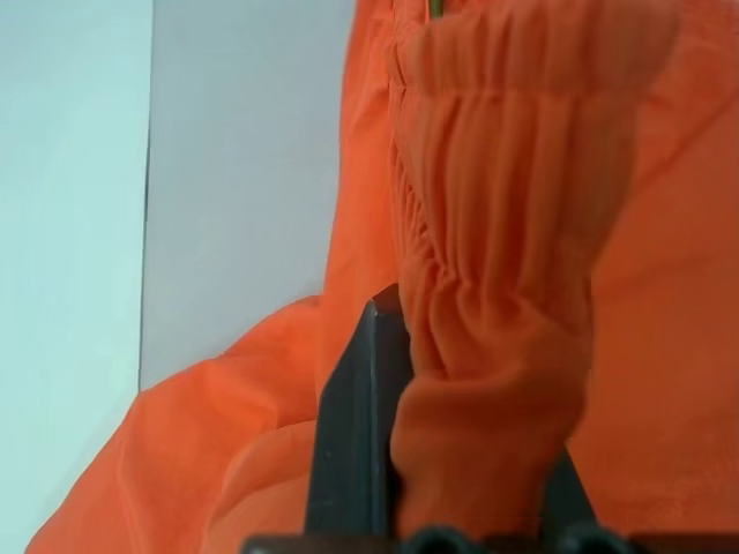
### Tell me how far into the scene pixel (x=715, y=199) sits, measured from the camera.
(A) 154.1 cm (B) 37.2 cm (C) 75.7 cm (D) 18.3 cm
(D)

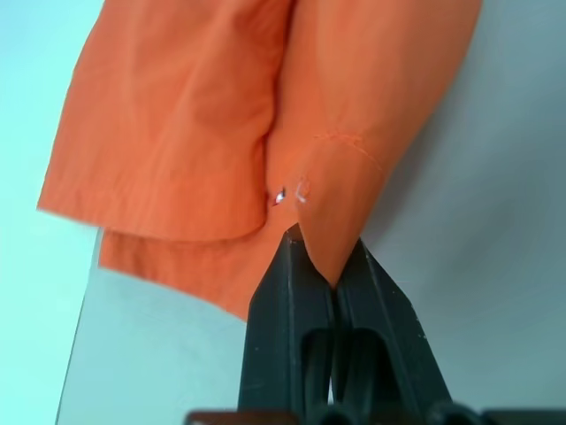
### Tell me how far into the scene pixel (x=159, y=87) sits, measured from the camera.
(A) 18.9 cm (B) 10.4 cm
(A)

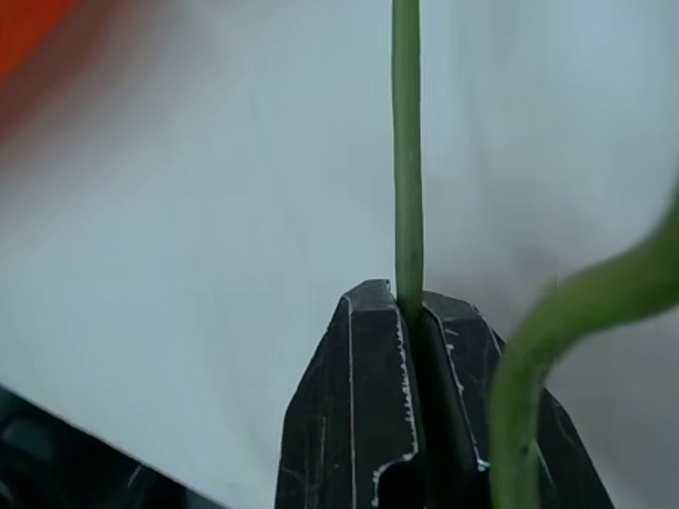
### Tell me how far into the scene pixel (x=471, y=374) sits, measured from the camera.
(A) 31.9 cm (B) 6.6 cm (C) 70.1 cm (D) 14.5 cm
(B)

